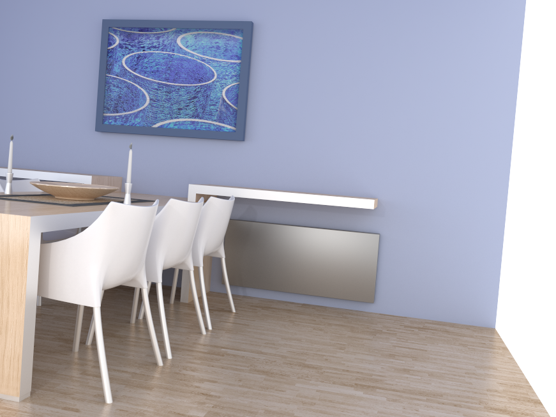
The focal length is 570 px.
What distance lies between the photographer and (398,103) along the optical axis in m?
4.10

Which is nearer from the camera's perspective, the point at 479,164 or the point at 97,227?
the point at 97,227

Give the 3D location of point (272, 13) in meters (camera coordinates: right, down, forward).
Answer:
(-0.04, -1.49, 4.28)

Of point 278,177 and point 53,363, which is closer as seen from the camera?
point 53,363

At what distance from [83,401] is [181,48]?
9.64 ft

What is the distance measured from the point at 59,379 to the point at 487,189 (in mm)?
2994

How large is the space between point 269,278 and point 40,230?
229 centimetres

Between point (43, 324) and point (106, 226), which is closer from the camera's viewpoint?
point (106, 226)

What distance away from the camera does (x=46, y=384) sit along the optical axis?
2376 millimetres

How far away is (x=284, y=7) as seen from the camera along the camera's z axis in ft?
14.0

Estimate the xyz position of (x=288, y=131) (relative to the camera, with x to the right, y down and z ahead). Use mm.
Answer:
(82, -581, 4284)

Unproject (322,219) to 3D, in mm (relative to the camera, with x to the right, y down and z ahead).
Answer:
(335, 81, 4252)

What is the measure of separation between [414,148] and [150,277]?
2.19 meters

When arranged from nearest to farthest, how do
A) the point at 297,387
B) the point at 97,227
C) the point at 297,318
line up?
1. the point at 97,227
2. the point at 297,387
3. the point at 297,318

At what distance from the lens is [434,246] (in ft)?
13.4

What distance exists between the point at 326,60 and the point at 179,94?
1.17 m

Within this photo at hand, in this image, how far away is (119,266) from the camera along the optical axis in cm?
237

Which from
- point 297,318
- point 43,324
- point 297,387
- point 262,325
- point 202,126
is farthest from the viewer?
point 202,126

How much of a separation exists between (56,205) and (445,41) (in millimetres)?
2855

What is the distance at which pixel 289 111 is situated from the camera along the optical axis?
14.0 feet

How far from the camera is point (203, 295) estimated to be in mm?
3410

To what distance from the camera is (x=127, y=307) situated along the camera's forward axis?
3.75 meters

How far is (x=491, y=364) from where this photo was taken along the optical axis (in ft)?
10.4
